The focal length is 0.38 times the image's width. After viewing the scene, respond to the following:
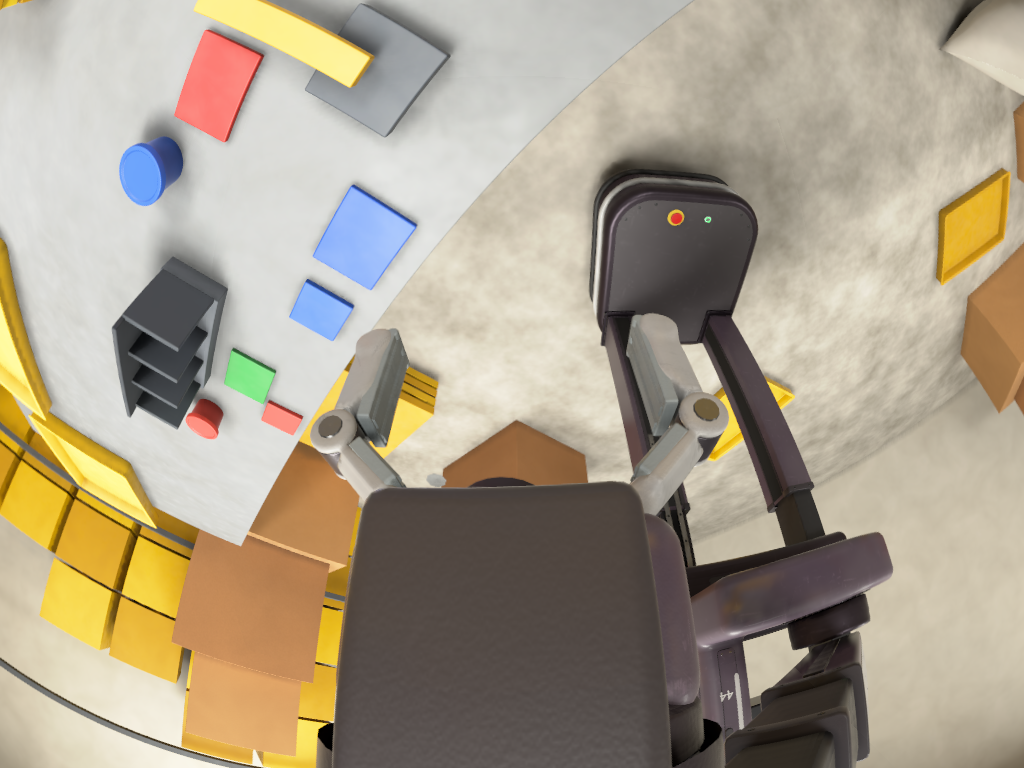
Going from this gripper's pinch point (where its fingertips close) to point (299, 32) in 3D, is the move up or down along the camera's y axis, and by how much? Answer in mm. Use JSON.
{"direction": "up", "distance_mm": 246}

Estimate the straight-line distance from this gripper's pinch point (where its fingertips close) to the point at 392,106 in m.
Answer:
0.27

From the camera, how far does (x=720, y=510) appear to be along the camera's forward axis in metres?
3.14

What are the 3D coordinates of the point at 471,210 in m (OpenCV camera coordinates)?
(-0.132, -0.565, 1.189)

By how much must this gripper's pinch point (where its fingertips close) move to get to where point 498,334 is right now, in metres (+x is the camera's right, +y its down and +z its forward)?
(-0.056, -0.188, 1.477)

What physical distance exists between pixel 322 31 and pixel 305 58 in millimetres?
25

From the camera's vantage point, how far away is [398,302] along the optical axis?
1.47m

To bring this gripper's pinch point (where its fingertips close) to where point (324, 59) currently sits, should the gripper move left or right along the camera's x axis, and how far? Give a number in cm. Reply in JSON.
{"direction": "left", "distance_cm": 14.1}

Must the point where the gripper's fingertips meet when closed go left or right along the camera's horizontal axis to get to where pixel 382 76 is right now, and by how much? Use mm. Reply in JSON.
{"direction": "left", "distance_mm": 105}

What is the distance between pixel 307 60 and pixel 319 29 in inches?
1.05

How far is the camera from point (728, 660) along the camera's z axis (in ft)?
1.44

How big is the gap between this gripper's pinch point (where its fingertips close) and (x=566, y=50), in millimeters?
290

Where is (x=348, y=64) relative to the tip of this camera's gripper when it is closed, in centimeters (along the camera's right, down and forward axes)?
(-12.2, -22.2, 8.5)

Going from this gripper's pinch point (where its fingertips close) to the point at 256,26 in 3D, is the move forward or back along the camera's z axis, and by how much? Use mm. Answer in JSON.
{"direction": "forward", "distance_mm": 43}

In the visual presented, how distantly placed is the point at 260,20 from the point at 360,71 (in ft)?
0.34

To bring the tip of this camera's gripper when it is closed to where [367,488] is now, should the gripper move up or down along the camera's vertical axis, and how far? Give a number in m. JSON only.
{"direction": "down", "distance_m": 0.038}

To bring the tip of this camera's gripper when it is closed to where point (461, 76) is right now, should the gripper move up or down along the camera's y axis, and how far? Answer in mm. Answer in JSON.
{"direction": "up", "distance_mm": 244}

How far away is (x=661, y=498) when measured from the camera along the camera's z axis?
0.253 ft

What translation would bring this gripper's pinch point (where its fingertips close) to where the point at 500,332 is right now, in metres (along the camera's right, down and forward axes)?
(-0.048, -0.195, 1.469)

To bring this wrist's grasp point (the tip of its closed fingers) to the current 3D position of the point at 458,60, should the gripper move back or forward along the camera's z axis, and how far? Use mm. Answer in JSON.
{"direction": "forward", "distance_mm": 127}
